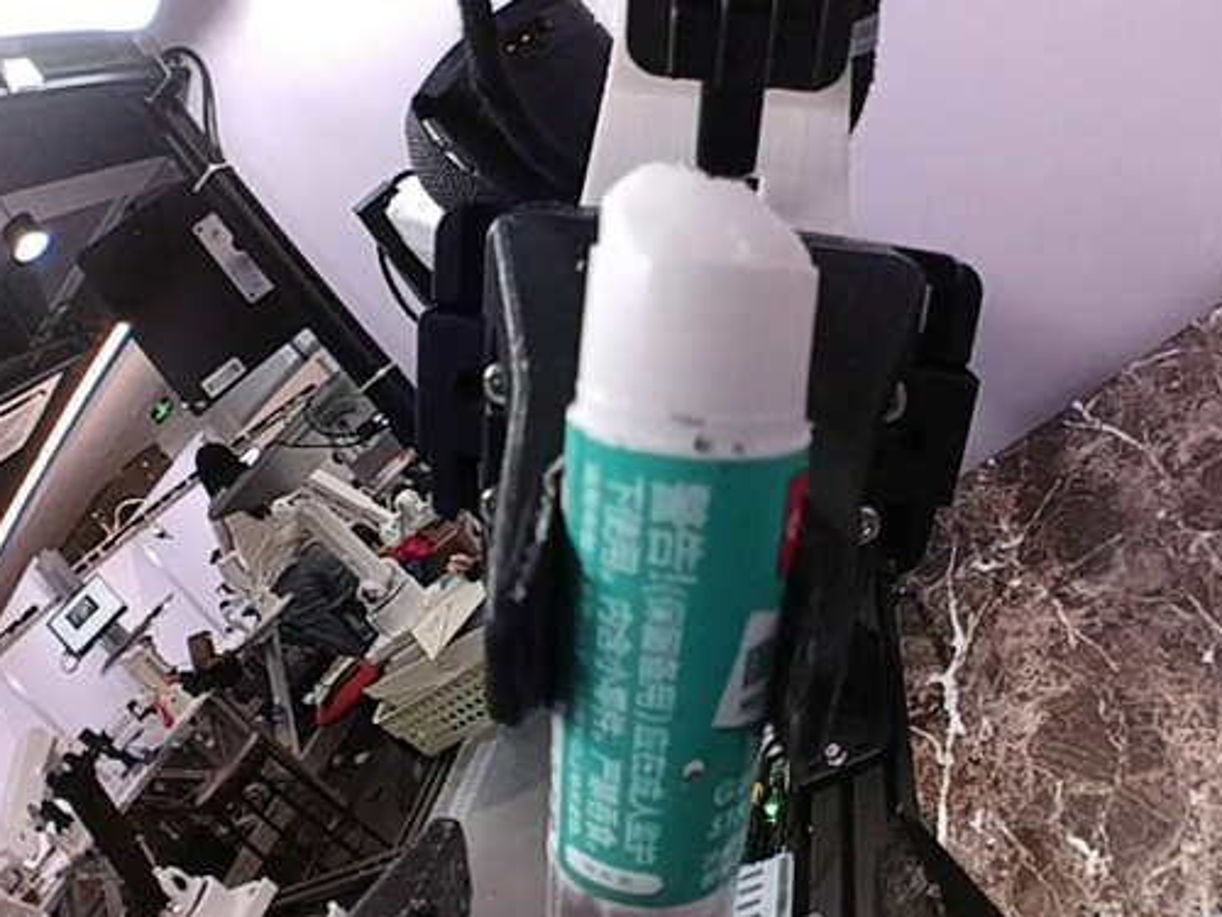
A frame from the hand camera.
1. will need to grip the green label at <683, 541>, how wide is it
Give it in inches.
0.7 in
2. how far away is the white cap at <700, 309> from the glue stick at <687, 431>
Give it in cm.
1.0 cm
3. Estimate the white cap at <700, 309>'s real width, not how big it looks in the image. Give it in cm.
2.0 cm
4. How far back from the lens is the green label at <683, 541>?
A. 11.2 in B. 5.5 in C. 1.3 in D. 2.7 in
D
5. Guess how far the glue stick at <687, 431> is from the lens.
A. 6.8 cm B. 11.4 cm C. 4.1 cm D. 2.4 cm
A
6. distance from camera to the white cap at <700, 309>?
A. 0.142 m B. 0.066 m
B
